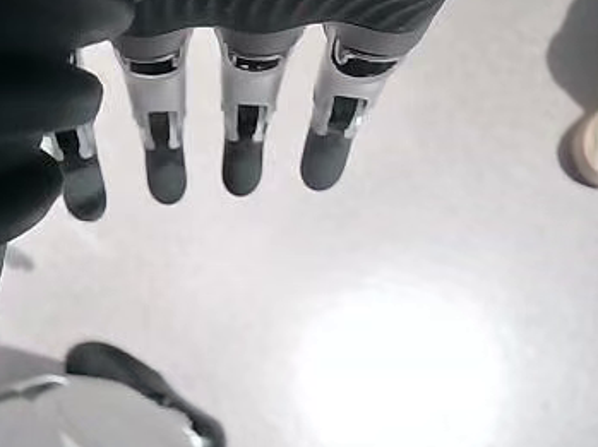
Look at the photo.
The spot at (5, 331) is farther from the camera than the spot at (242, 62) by 41 cm.
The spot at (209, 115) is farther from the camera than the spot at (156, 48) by 50 cm.
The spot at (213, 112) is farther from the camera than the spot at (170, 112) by 48 cm.
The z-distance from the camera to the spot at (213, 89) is 64 cm.
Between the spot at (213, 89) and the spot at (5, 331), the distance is 37 cm.
